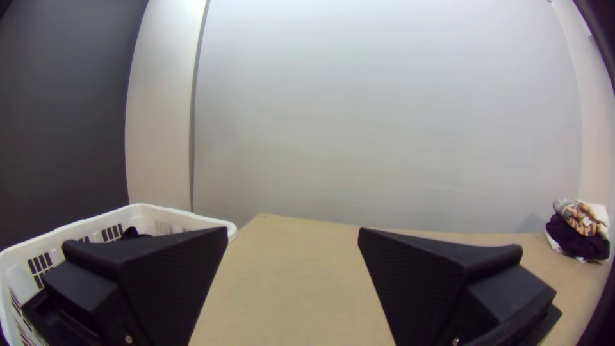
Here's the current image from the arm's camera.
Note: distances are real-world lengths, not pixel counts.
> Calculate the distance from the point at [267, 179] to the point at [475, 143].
70.4 centimeters.
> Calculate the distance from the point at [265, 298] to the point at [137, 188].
107.5 centimeters.
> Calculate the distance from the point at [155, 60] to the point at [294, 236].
101.8 centimeters.
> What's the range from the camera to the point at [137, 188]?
96.8 centimeters.
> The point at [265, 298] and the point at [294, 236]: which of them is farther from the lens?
The point at [294, 236].
